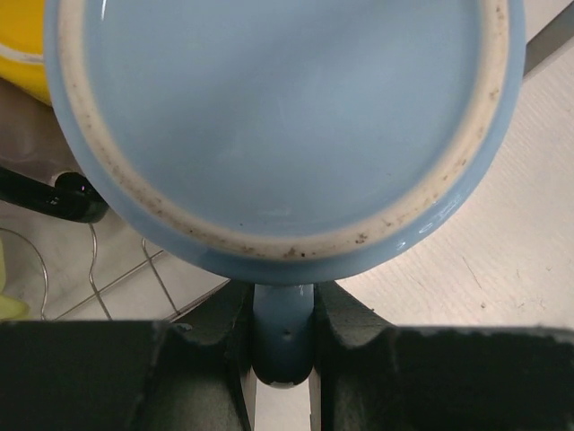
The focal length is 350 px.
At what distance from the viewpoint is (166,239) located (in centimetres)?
7.3

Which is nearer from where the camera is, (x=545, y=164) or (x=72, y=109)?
(x=72, y=109)

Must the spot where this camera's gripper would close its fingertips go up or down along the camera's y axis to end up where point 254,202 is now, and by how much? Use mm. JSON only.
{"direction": "up", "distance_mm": 21}

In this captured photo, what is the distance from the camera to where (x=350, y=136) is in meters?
0.075

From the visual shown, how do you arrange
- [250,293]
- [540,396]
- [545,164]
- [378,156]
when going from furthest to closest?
1. [545,164]
2. [250,293]
3. [378,156]
4. [540,396]

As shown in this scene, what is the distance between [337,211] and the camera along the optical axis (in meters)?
0.073

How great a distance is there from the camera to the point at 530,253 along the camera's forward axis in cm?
23.9

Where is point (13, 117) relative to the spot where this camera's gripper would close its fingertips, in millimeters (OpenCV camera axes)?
(-120, -62, 2)

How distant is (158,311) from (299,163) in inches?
8.27

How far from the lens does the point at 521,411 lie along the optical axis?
0.096 ft

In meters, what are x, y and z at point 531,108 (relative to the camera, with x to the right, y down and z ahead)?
(0.172, -0.078, 0.245)

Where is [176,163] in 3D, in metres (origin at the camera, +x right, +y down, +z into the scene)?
(-0.023, -0.012, 0.074)

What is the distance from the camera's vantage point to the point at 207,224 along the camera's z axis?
0.072m

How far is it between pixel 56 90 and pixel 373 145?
0.071 metres

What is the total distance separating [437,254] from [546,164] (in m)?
0.099

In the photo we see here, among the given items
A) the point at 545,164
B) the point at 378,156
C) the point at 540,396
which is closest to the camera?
the point at 540,396

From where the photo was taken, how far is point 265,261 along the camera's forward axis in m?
0.073

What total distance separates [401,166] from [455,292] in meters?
0.199

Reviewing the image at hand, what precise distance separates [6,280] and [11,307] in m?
0.090

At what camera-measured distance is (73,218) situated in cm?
16.8

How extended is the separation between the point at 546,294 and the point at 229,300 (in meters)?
0.241

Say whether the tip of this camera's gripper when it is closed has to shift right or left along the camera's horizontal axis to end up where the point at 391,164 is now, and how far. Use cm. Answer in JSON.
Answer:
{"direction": "right", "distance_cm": 2.2}

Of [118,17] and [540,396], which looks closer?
[540,396]

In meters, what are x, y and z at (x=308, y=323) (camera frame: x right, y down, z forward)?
(0.005, 0.028, 0.094)

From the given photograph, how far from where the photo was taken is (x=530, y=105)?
0.245 meters

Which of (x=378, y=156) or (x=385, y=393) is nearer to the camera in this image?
(x=385, y=393)

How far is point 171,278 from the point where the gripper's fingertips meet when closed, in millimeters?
130
